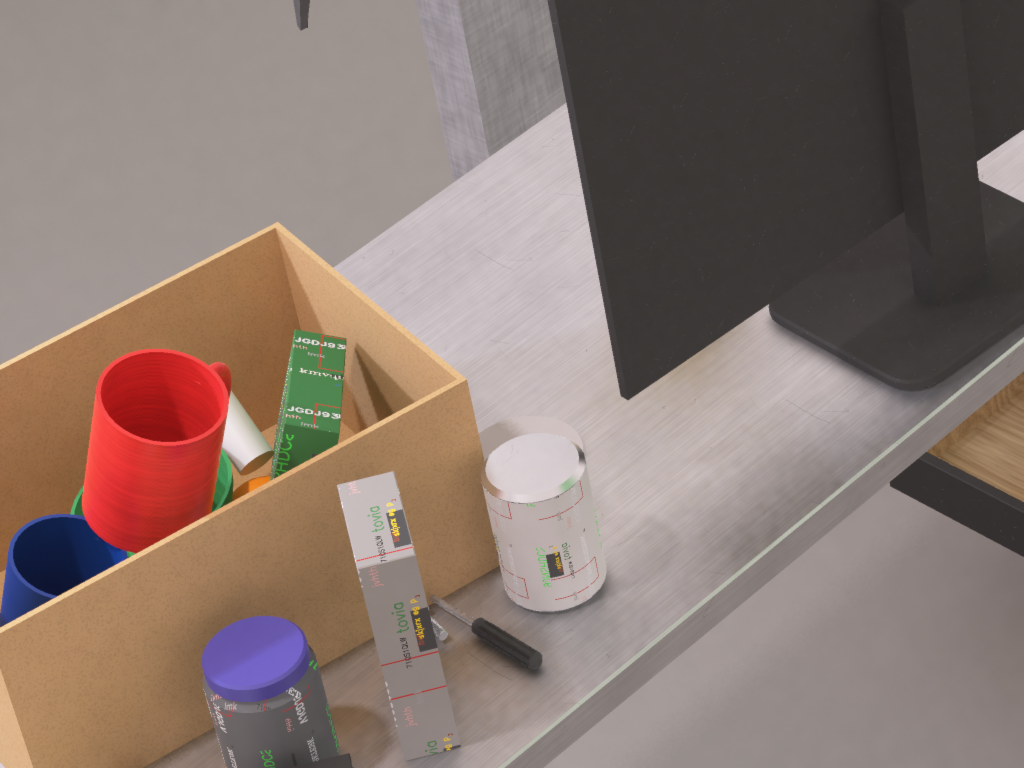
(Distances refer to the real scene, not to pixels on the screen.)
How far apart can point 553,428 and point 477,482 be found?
0.170 metres

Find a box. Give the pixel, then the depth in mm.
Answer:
[399,615], 2533 mm

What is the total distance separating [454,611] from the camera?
271.0 centimetres

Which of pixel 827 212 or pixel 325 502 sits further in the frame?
pixel 827 212

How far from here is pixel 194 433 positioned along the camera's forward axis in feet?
8.712

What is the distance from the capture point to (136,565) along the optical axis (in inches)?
100.83

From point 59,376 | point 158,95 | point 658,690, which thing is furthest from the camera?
point 158,95

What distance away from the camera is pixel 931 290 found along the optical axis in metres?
2.884

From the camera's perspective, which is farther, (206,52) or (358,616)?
(206,52)

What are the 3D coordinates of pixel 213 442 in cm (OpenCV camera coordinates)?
(-20.1, 3.9, 257.9)

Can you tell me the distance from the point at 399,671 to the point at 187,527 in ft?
0.567

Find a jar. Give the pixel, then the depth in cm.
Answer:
(267, 695), 254.1 cm

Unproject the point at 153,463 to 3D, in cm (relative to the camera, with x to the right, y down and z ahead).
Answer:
(-24.0, 5.3, 256.5)

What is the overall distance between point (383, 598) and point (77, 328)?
0.385 meters

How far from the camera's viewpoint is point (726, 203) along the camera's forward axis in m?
2.722

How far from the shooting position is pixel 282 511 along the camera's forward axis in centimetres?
261.3

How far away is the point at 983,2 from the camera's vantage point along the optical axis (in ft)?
9.258

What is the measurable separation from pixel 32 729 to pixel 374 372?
39.3 centimetres

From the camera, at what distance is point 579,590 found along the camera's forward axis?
2.695 m
